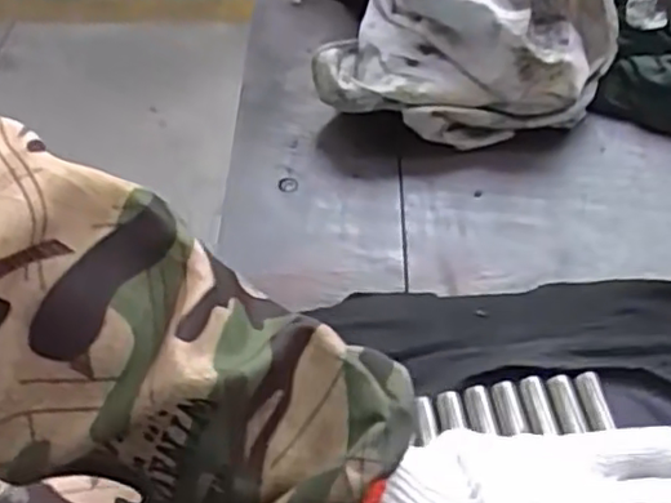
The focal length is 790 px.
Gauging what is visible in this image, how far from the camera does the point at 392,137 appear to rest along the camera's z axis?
1.692 feet

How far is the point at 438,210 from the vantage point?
1.536 feet

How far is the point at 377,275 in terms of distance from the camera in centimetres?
43.9

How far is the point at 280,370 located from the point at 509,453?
11.4 cm

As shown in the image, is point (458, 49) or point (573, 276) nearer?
point (573, 276)

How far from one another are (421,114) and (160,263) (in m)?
0.25

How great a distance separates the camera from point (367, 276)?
43.8 centimetres

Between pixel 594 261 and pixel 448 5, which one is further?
pixel 448 5

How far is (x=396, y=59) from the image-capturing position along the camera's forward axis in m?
0.51

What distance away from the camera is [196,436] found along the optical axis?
0.27 meters

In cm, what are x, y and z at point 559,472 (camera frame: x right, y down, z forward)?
(9.2, 9.1, 31.8)

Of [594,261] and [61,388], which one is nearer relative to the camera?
[61,388]

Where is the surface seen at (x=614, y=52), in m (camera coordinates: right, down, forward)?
(0.190, -0.135, 0.522)

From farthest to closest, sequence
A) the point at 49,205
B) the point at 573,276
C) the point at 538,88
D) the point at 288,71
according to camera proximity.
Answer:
the point at 288,71 → the point at 538,88 → the point at 573,276 → the point at 49,205

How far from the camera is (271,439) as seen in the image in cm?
27.5

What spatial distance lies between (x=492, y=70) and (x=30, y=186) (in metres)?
0.31

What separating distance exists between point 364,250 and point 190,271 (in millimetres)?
182

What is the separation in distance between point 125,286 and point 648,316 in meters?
0.28

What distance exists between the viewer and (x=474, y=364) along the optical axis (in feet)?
1.30

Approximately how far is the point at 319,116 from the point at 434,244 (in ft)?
0.43

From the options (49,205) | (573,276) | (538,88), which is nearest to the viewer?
(49,205)

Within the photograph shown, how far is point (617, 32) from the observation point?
1.744 ft

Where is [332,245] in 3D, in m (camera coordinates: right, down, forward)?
(-0.001, -0.003, 0.454)
